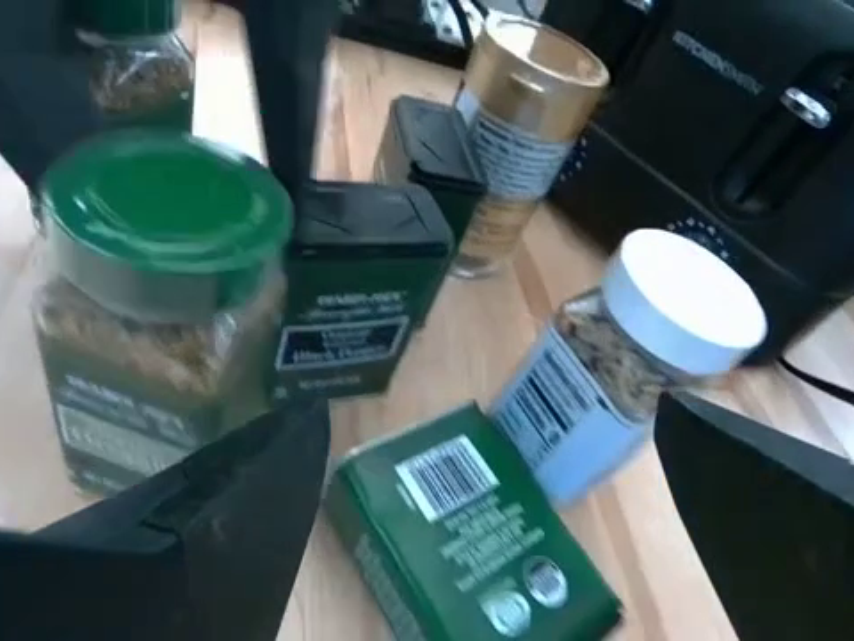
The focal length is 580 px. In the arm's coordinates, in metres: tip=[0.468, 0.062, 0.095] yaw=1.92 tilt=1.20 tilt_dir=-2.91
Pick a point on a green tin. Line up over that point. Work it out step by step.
Green tin: at (472, 519)
Spot straight below the gripper: (399, 575)
Error right in the image ≈ 0.020 m
Error up in the image ≈ 0.017 m
Image right, in the arm's axes = (cos(yaw), sin(yaw)) = (cos(1.92), sin(1.92)) = (-0.342, 0.940)
Image up, in the arm's axes = (-sin(yaw), cos(yaw)) = (-0.940, -0.342)
Move = error right · image right + error up · image up = 0.020 · (-0.342, 0.940) + 0.017 · (-0.940, -0.342) = (-0.023, 0.013) m
Target = tip + move = (0.468, 0.062) + (-0.023, 0.013) = (0.445, 0.075) m
Distance to move = √((-0.023)² + 0.013²) = 0.026 m
Lined up before moving (within 0.02 m)? 0.026 ≥ 0.02, so no
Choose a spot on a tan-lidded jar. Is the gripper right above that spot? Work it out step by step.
Tan-lidded jar: at (525, 107)
Spot straight below the gripper: (399, 575)
Error right in the image ≈ 0.023 m
Error up in the image ≈ 0.161 m
Image right, in the arm's axes = (cos(yaw), sin(yaw)) = (cos(1.92), sin(1.92)) = (-0.342, 0.940)
Image up, in the arm's axes = (-sin(yaw), cos(yaw)) = (-0.940, -0.342)
Move = error right · image right + error up · image up = 0.023 · (-0.342, 0.940) + 0.161 · (-0.940, -0.342) = (-0.159, -0.033) m
Target = tip + move = (0.468, 0.062) + (-0.159, -0.033) = (0.309, 0.029) m
Distance to move = √((-0.159)² + (-0.033)²) = 0.162 m
Lined up (within 0.02 m)? 0.162 ≥ 0.02, so no
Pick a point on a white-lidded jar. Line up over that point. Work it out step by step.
White-lidded jar: at (650, 348)
Spot straight below the gripper: (399, 575)
Error right in the image ≈ 0.048 m
Error up in the image ≈ 0.039 m
Image right, in the arm's axes = (cos(yaw), sin(yaw)) = (cos(1.92), sin(1.92)) = (-0.342, 0.940)
Image up, in the arm's axes = (-sin(yaw), cos(yaw)) = (-0.940, -0.342)
Move = error right · image right + error up · image up = 0.048 · (-0.342, 0.940) + 0.039 · (-0.940, -0.342) = (-0.053, 0.032) m
Target = tip + move = (0.468, 0.062) + (-0.053, 0.032) = (0.415, 0.094) m
Distance to move = √((-0.053)² + 0.032²) = 0.062 m
Lined up before moving (within 0.02 m)? 0.062 ≥ 0.02, so no
